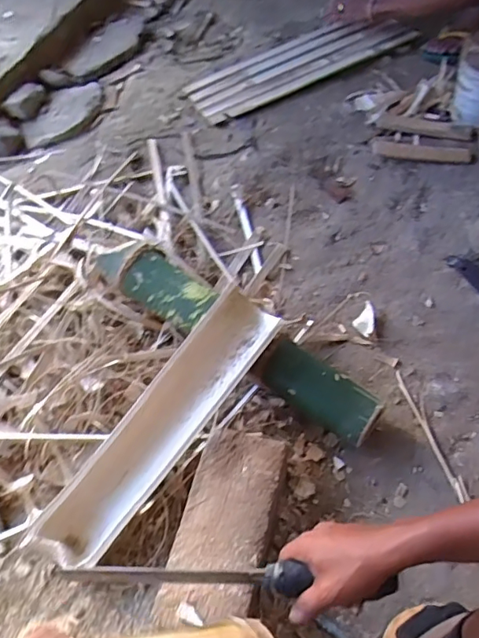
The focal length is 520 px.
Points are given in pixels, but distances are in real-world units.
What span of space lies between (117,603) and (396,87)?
3.920 ft

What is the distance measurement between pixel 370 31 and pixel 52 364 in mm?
1145

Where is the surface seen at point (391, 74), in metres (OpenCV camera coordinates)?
(0.369, -0.592, 1.287)

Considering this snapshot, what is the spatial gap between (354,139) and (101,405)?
78.1 centimetres

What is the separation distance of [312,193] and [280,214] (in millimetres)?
89

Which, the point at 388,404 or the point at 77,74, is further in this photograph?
the point at 77,74

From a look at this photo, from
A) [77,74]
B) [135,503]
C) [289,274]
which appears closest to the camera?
[135,503]

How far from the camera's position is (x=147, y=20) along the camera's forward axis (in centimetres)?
157.6

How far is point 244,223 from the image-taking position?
3.377 ft

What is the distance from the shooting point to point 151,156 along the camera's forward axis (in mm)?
1173

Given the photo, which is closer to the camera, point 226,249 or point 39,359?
point 39,359

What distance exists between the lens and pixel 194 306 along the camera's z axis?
2.651 ft

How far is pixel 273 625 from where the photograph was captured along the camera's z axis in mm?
634

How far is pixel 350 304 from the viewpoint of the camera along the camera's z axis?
89.3 cm

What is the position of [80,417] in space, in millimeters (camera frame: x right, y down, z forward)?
(-231, 145, 771)

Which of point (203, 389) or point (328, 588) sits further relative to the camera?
point (203, 389)

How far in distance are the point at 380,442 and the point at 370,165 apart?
0.615 m

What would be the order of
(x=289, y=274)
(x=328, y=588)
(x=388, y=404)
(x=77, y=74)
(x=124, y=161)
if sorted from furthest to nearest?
(x=77, y=74), (x=124, y=161), (x=289, y=274), (x=388, y=404), (x=328, y=588)

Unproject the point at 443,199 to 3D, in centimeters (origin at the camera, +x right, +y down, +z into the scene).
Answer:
(40.0, -23.3, 102.3)

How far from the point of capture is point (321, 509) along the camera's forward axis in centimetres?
71.6

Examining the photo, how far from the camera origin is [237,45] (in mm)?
1486

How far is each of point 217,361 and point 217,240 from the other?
1.061 feet

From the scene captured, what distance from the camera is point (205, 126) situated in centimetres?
123.9
